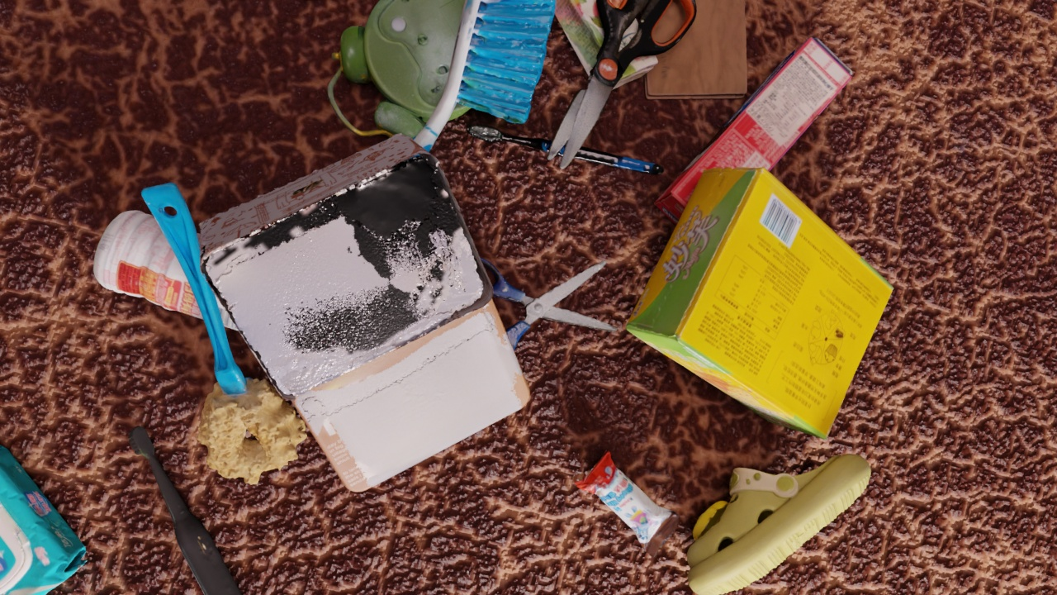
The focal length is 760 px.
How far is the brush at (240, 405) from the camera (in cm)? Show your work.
Opposite edges: (142, 189), (288, 463)
Real span parallel to the image plane ≈ 24.0 cm
Span in the image = √((288 - 142)² + (463 - 189)²) = 310 px
Distance from the camera = focal length × real span / span in the image = 760 × 24.0 / 310 = 58.8 cm
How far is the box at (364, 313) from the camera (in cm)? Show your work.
Opposite edges: (301, 177), (439, 453)
Real span parallel to the image plane ≈ 23.9 cm
Span in the image = √((439 - 301)² + (453 - 177)²) = 309 px
Distance from the camera = focal length × real span / span in the image = 760 × 23.9 / 309 = 58.8 cm
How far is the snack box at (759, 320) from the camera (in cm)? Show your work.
Opposite edges: (665, 245), (867, 346)
Real span parallel to the image plane ≈ 19.4 cm
Span in the image = √((867 - 665)² + (346 - 245)²) = 226 px
Distance from the camera = focal length × real span / span in the image = 760 × 19.4 / 226 = 65.2 cm
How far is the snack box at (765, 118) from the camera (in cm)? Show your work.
Opposite edges: (829, 49), (674, 220)
Real span parallel to the image plane ≈ 21.4 cm
Span in the image = √((829 - 674)² + (220 - 49)²) = 231 px
Distance from the camera = focal length × real span / span in the image = 760 × 21.4 / 231 = 70.4 cm
